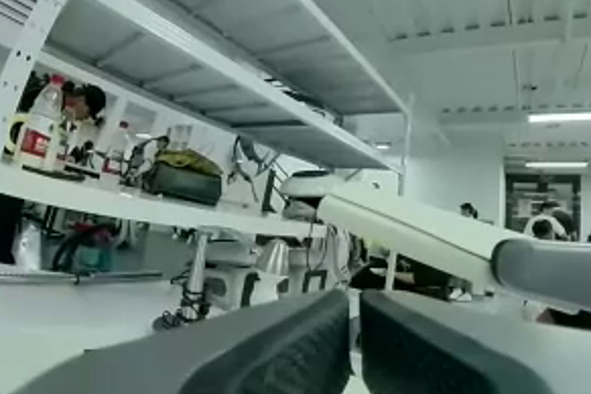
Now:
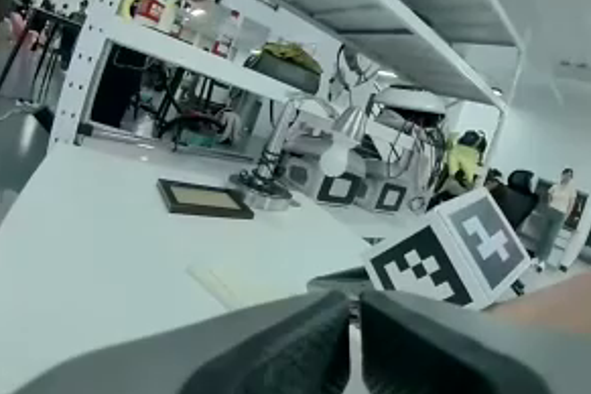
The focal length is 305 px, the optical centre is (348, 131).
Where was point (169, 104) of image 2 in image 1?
[56, 211]
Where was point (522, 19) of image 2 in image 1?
[403, 83]
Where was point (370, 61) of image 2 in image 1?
[267, 149]
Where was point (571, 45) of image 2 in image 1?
[449, 94]
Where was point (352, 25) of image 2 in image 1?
[245, 119]
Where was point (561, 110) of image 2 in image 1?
[450, 151]
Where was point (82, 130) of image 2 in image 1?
out of view
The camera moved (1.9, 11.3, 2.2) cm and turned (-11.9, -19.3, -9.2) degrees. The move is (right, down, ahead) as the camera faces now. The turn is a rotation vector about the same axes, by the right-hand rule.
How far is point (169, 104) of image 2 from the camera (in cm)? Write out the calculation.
Same point in image 1: (56, 211)
Lens distortion: too large to triangulate
Estimated depth ~ 291.3 cm
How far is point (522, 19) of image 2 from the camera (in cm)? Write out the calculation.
Same point in image 1: (403, 83)
Lens distortion: too large to triangulate
Estimated depth ~ 295.1 cm
